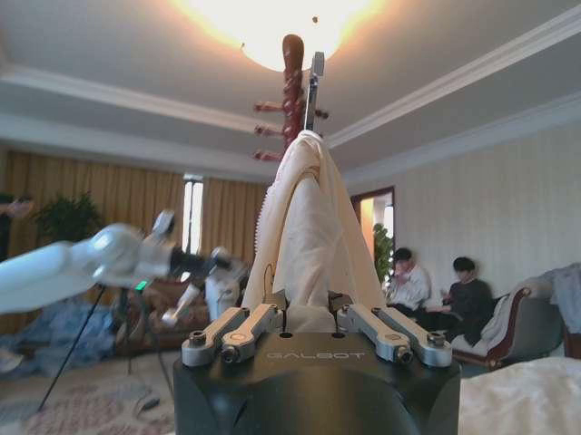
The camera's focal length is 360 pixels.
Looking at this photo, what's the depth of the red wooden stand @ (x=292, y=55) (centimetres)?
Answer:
Depth: 116.9 centimetres.
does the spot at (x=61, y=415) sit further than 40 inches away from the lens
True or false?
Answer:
True
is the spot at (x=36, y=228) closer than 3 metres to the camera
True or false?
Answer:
False
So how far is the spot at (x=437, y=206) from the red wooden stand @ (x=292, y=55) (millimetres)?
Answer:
3629 millimetres or so.
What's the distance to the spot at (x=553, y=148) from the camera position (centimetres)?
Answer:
321.9 centimetres or so.
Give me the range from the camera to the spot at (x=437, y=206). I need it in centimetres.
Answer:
Roughly 429.5 centimetres.
